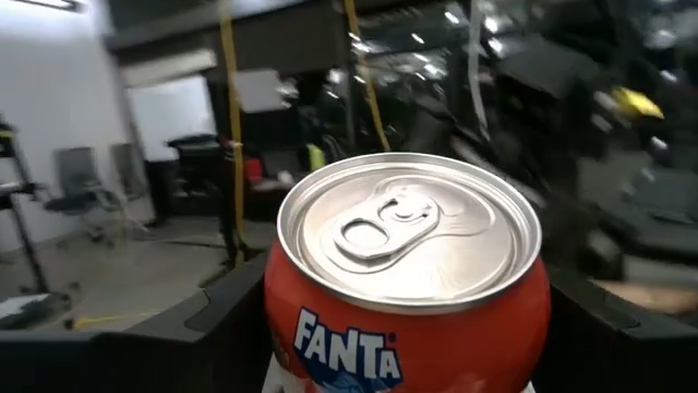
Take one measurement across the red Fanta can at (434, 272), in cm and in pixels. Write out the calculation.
True size ≈ 6.2 cm
Edges: (265, 272), (545, 272)
Size in pixels = 545 − 265 = 280 px
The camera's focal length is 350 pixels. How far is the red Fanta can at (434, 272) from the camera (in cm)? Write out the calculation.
Distance from the camera = focal length × true size / size in pixels = 350 × 6.2 / 280 = 7.8 cm
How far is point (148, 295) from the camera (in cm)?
270.5
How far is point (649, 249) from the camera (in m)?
0.730
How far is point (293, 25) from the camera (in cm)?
318.4
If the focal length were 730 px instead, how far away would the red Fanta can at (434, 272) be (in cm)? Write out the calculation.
Distance from the camera = focal length × true size / size in pixels = 730 × 6.2 / 280 = 16.2 cm
